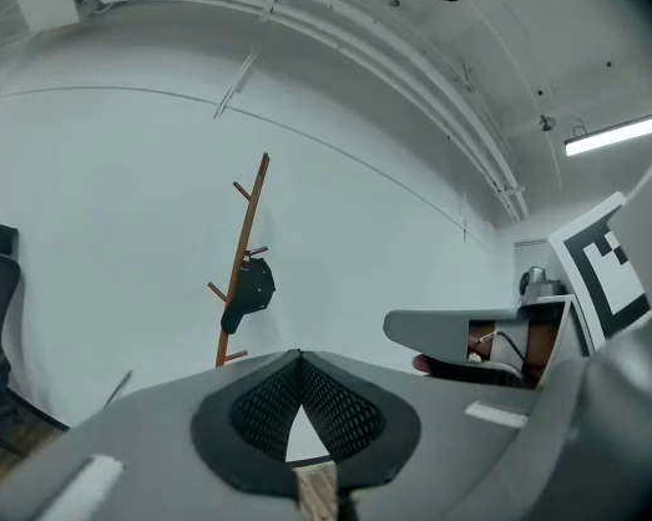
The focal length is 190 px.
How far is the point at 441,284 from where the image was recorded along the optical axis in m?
1.479

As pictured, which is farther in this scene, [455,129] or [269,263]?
[455,129]

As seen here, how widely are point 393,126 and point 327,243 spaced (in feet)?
4.063

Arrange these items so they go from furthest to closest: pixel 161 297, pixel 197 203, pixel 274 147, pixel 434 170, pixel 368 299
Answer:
1. pixel 434 170
2. pixel 368 299
3. pixel 274 147
4. pixel 197 203
5. pixel 161 297

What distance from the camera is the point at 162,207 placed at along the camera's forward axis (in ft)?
2.022

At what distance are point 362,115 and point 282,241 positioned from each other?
1157 millimetres

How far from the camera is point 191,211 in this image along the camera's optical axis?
26.67 inches

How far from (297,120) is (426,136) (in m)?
1.412

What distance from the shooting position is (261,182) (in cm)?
62.5

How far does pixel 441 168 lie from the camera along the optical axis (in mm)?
1647

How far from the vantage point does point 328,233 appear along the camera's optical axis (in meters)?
0.991

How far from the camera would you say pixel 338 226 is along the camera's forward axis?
102.4cm

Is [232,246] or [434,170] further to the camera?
[434,170]

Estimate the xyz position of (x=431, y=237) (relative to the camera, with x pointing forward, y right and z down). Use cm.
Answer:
(143.9, 85.7, -18.4)

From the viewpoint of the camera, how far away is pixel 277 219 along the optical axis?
0.865 m

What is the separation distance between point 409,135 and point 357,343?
68.43 inches

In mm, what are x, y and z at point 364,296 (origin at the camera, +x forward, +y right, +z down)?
(1080, 225, 205)

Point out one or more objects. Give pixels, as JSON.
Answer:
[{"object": "black cap", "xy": [252, 293]}, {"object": "brown wooden coat stand", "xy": [242, 256]}]
